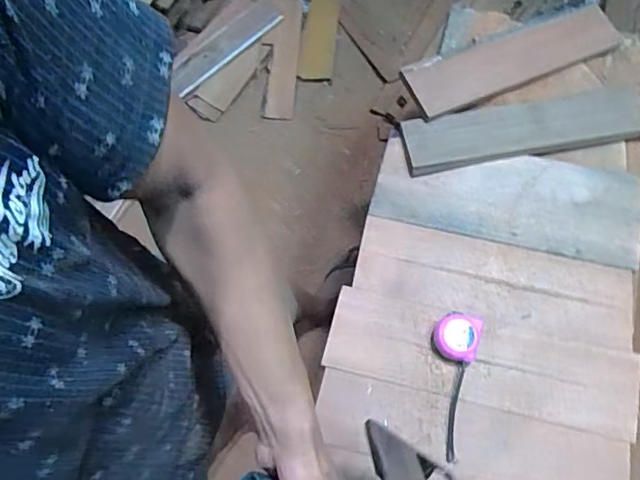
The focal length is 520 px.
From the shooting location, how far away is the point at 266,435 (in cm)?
45.9

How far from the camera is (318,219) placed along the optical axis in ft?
5.214

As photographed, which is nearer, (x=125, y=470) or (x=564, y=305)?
(x=125, y=470)

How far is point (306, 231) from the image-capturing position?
62.15 inches

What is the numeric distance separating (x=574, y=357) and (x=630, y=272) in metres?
0.178

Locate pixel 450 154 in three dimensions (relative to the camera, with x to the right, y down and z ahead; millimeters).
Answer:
(228, -150, 895)

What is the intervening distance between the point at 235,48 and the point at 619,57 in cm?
122.0

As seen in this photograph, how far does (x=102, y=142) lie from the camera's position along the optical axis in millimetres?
287

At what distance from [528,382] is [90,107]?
0.698 m

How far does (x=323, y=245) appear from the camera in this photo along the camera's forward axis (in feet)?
5.047

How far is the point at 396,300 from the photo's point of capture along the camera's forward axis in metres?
0.819

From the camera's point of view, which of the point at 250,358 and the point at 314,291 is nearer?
the point at 250,358

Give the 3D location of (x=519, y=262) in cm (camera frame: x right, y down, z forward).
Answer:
(32.4, 3.6, 82.7)

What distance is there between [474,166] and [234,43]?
1.203 m

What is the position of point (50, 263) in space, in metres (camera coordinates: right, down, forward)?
(-0.132, 0.012, 0.265)

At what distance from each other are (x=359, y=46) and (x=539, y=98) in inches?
37.96

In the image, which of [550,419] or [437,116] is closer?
[550,419]

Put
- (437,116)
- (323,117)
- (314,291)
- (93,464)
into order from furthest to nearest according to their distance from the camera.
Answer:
1. (323,117)
2. (314,291)
3. (437,116)
4. (93,464)

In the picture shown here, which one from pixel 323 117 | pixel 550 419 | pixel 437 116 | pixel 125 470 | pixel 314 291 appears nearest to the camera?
pixel 125 470

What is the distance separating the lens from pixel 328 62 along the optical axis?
1.785 meters

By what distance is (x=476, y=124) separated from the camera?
91.7 centimetres

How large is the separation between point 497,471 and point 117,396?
1.837ft

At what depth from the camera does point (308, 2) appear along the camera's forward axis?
6.145ft
